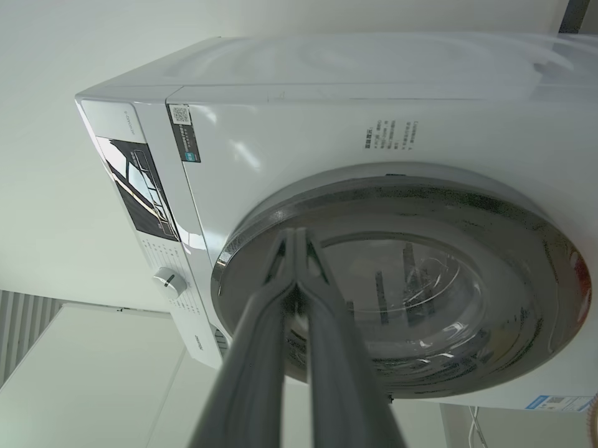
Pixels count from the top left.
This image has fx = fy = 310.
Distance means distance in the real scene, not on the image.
Judging from the image, how far is the spot at pixel (469, 211) from the spot at pixel (564, 382)?
0.512 meters

Which is more close to camera, the spot at pixel (456, 431) or the spot at pixel (200, 76)?
The spot at pixel (200, 76)

quick check: the spot at pixel (469, 211) or the spot at pixel (92, 313) closer to cam?
The spot at pixel (469, 211)

The spot at pixel (564, 382) and the spot at pixel (543, 246): which one is nearer to the camera?
The spot at pixel (543, 246)

How far back from the lens is the spot at pixel (567, 66)?
0.323 meters

